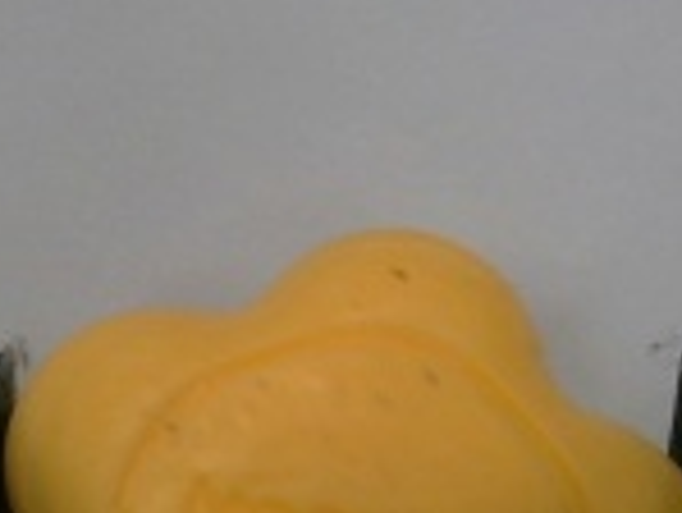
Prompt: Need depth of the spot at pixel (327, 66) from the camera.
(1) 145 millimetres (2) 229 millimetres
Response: (1)

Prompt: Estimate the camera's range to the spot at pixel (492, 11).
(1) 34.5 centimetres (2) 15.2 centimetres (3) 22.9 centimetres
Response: (2)

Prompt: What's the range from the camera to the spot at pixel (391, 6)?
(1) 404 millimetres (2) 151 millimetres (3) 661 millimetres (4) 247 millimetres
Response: (2)

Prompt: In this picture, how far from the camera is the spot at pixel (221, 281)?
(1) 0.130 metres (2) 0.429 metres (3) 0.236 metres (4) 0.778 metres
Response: (1)

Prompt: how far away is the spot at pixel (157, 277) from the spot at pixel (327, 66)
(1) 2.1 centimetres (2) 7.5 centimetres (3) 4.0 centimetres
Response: (3)

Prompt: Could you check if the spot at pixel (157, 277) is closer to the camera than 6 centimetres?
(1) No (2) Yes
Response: (1)

